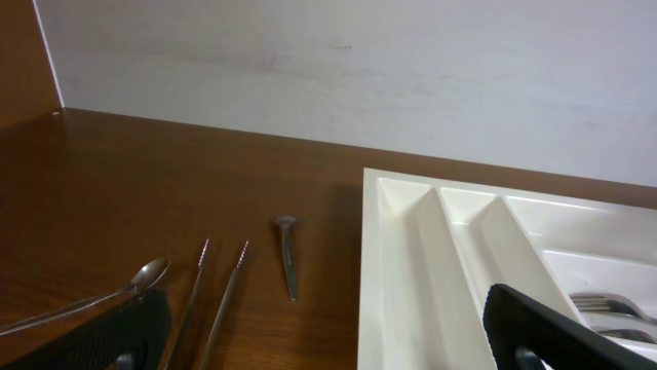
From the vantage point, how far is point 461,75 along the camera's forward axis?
0.547m

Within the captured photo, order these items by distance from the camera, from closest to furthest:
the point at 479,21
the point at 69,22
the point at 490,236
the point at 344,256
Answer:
the point at 344,256
the point at 490,236
the point at 479,21
the point at 69,22

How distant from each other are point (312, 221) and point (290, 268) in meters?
0.086

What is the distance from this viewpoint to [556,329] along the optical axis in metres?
0.067

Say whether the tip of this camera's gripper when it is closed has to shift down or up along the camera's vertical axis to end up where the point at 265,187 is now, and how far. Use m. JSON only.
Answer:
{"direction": "up", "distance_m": 0.031}

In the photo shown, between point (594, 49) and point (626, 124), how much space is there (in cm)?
15.3

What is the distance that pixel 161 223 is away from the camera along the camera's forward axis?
0.370 meters

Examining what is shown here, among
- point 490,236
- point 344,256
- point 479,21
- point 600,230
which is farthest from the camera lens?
point 479,21

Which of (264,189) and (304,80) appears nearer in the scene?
(264,189)

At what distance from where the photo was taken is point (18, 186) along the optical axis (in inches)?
15.72

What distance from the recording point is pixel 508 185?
0.550 m

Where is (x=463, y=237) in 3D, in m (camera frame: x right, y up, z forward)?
(0.164, -0.064, 0.409)

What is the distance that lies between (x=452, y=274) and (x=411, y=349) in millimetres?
78

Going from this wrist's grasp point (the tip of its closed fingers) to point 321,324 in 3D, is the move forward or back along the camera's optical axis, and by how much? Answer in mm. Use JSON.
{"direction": "forward", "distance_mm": 185}

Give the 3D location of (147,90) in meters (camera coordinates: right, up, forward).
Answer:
(-0.332, 0.172, 0.601)

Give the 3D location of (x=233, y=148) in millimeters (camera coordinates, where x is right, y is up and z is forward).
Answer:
(-160, 62, 554)

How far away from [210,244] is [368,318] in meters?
0.195

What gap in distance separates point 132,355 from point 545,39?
635mm

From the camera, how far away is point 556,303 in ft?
0.906

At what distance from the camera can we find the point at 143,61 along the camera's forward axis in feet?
1.892

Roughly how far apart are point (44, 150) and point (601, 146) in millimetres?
903

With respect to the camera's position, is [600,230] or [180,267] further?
[600,230]

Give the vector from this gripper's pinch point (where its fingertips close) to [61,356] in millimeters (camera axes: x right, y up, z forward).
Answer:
(-47, 3, -36)

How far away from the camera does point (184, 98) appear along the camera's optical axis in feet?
1.980

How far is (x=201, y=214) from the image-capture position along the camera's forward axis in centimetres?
39.3

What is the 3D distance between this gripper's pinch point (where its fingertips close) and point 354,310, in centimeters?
21.6
